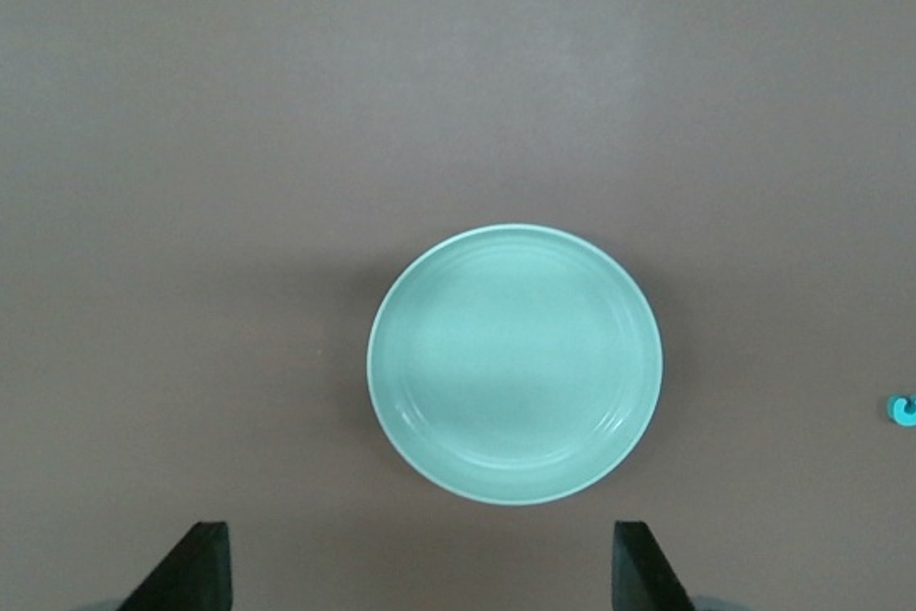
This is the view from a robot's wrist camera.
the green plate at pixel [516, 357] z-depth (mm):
457
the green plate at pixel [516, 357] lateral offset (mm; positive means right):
+47
